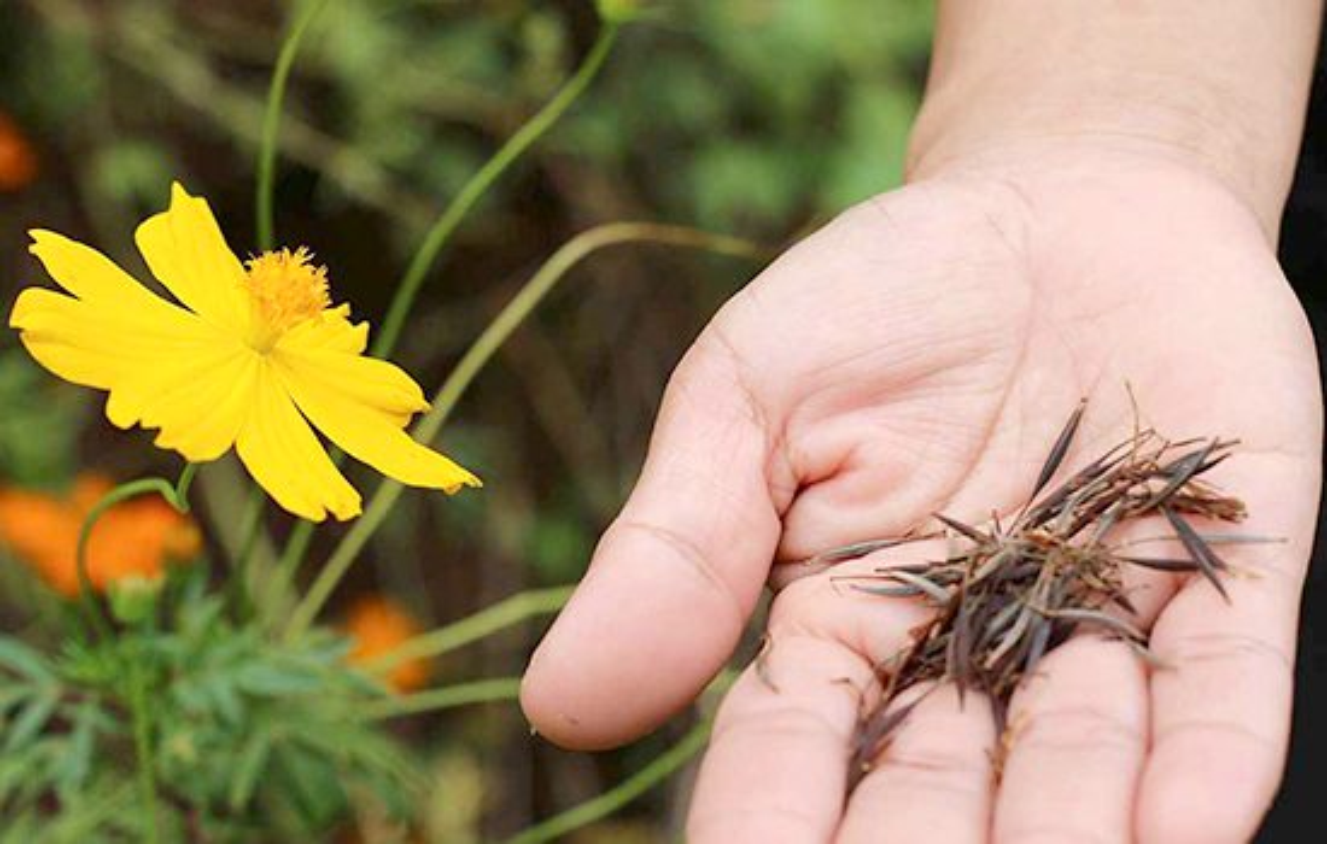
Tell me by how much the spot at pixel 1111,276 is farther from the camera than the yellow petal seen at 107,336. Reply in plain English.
The extra depth of the spot at pixel 1111,276 over the yellow petal seen at 107,336 is 54 mm.

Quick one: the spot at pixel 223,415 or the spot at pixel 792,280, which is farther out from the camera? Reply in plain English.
Ranking the spot at pixel 792,280 and the spot at pixel 223,415 by depth, the farther comes out as the spot at pixel 792,280.

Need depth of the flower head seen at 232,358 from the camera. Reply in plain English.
The z-distance from the camera to the flower head seen at 232,358 is 298 mm.

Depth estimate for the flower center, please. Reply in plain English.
From the lens, the flower center is about 303 mm away.

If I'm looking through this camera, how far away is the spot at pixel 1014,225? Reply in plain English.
In camera coordinates, the spot at pixel 1014,225 has a depth of 347 mm.

